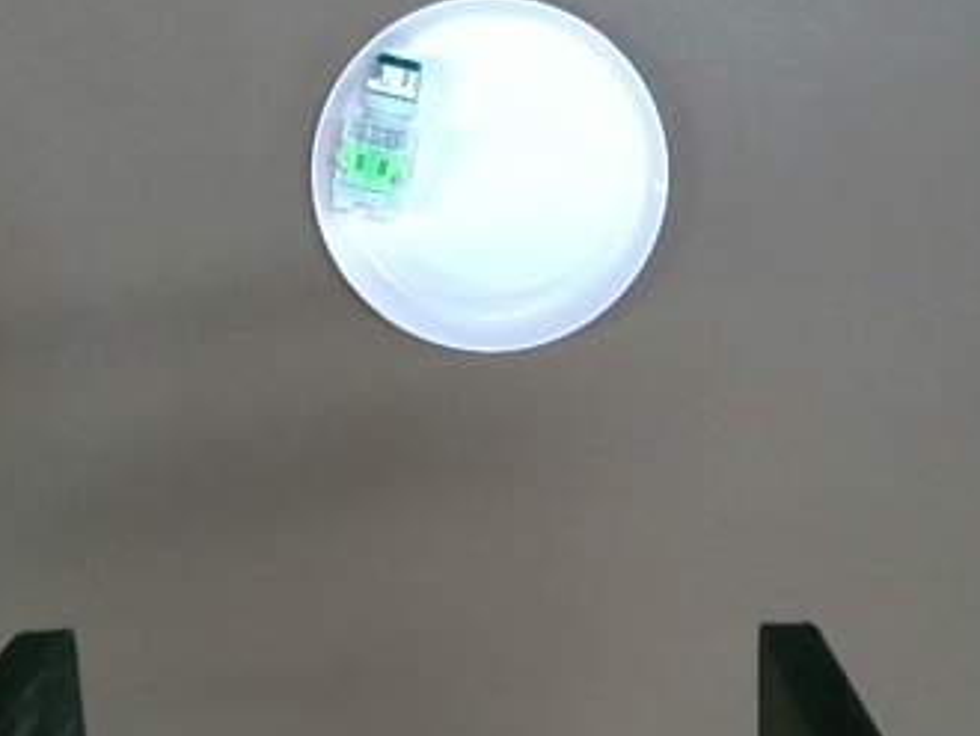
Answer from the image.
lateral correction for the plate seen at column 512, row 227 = Right 23 millimetres.
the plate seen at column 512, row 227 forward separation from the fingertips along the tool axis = 449 millimetres.
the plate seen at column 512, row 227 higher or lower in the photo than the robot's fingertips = Higher.
